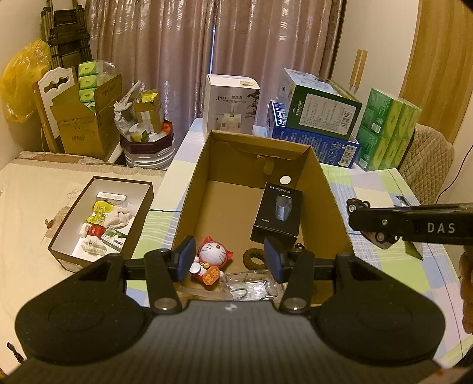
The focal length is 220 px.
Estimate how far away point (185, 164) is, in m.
0.530
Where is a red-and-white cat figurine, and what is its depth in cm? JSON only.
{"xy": [211, 260], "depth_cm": 30.2}
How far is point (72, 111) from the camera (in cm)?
79.4
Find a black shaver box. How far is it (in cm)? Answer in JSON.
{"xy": [278, 211], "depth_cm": 38.5}
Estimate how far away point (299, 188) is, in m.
0.458
